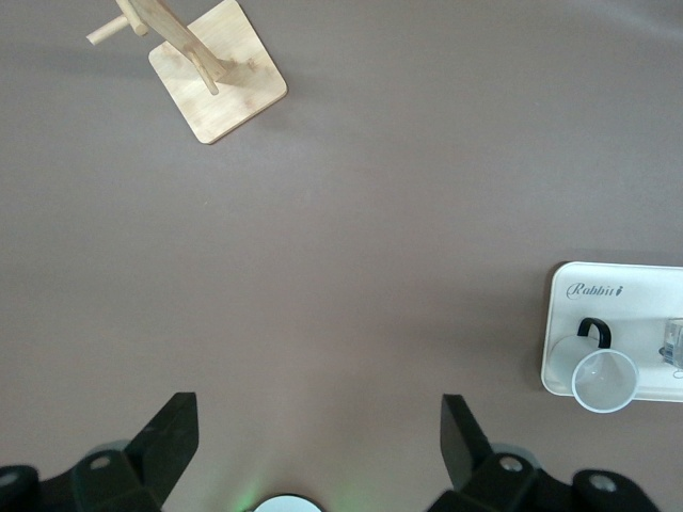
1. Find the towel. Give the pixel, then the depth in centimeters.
I don't see any towel in this image.
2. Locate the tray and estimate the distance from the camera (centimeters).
(568, 316), 66 cm
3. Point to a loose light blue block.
This photo doesn't show any loose light blue block.
